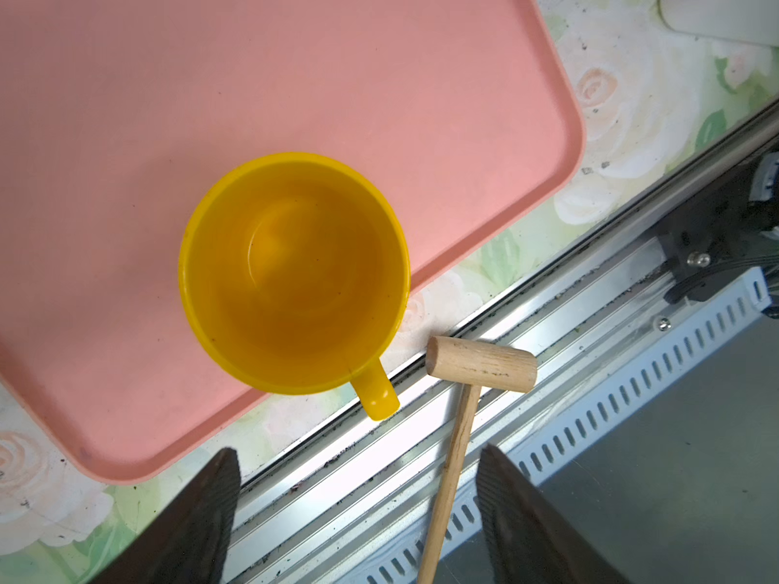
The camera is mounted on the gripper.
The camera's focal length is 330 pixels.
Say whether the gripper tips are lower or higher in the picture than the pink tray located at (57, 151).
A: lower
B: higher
A
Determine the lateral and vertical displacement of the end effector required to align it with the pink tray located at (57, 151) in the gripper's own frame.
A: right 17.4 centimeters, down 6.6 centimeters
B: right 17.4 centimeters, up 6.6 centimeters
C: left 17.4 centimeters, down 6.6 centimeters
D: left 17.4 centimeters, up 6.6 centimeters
D
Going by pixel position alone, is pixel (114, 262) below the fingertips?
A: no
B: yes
A
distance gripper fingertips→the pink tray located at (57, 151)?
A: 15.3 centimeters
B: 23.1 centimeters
B
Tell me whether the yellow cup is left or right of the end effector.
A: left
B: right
A
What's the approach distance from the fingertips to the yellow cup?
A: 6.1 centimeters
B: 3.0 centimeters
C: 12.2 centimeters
C
